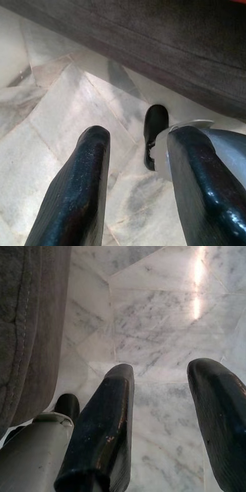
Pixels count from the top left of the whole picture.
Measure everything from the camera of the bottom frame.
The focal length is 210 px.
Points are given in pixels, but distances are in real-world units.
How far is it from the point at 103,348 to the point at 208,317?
392 millimetres

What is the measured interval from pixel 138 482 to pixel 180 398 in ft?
0.988

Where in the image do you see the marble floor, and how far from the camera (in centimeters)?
(169, 312), 70.9 centimeters

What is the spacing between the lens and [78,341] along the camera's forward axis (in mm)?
666

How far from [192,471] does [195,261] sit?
0.733m

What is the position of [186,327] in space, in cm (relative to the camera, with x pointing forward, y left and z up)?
(71.6, -22.3, 14.6)

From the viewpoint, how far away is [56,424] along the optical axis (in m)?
0.280

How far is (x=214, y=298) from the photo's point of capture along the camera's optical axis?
738mm

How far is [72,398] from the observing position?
0.633 metres

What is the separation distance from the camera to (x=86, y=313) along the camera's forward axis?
0.675 m

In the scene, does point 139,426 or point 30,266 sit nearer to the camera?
point 30,266

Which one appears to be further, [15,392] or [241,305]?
[241,305]

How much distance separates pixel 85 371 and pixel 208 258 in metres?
0.602

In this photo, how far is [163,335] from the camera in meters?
0.701

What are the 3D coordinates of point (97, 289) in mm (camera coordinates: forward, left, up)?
(684, 84, 262)

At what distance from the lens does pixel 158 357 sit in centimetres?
69.4

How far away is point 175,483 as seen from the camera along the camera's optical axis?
0.678 meters

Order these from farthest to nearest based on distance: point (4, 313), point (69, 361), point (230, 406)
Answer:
1. point (69, 361)
2. point (4, 313)
3. point (230, 406)
